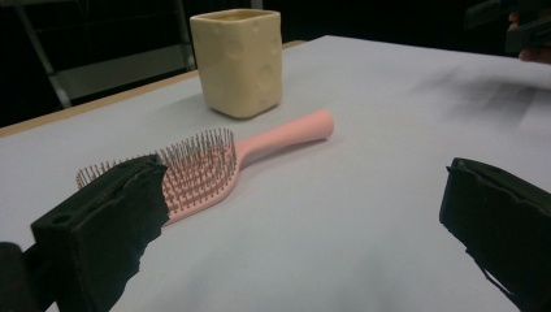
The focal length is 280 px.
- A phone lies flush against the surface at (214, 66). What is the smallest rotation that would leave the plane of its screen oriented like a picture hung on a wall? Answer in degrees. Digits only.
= 1
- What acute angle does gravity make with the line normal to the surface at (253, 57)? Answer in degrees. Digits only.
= 89
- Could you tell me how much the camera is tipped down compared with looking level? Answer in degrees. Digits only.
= 34
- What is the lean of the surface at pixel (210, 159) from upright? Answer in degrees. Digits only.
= 72
